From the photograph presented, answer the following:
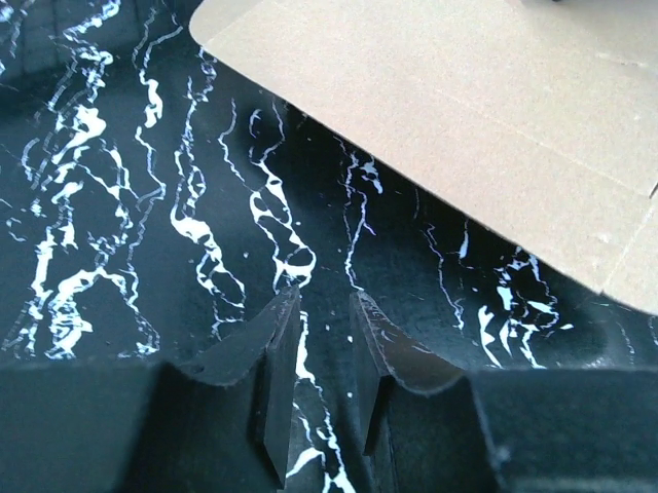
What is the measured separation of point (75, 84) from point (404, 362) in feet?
1.25

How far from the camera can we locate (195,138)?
30.1 centimetres

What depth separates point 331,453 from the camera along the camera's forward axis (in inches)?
7.98

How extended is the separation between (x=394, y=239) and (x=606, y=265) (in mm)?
115

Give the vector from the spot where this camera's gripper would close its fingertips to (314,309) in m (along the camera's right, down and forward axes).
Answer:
(-0.008, 0.016, 0.087)

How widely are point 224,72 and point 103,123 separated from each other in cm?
10.5

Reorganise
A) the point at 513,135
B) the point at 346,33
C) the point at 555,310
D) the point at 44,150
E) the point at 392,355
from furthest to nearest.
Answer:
1. the point at 44,150
2. the point at 346,33
3. the point at 555,310
4. the point at 513,135
5. the point at 392,355

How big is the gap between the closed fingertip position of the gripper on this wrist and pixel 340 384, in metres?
0.09

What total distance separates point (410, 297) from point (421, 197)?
0.07m

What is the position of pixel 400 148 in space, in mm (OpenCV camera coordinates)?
(36, -52, 205)

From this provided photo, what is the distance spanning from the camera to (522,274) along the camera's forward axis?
0.24 meters

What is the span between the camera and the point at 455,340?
223mm

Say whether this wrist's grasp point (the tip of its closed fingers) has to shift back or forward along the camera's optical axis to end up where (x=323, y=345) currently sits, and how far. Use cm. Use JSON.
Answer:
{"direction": "forward", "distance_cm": 7.8}

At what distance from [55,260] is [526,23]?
1.120 feet

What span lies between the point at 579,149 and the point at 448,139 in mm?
66

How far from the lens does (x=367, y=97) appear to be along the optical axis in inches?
8.78

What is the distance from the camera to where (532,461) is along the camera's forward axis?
29mm

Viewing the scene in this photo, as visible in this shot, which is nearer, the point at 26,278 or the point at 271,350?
the point at 271,350

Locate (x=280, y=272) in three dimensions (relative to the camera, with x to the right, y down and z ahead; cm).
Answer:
(-3.1, 1.4, 24.8)

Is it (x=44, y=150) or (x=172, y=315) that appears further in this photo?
(x=44, y=150)

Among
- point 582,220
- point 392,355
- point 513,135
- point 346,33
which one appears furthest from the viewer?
point 346,33

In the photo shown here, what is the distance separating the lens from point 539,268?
0.781 ft

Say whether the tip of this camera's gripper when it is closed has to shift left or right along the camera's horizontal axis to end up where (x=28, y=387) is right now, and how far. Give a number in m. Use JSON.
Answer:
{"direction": "left", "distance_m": 0.023}

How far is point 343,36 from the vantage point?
24.9 cm

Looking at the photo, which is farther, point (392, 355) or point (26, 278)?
point (26, 278)

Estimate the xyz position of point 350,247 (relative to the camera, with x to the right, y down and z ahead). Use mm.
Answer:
(12, -2, 252)

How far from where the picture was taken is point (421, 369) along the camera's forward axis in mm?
77
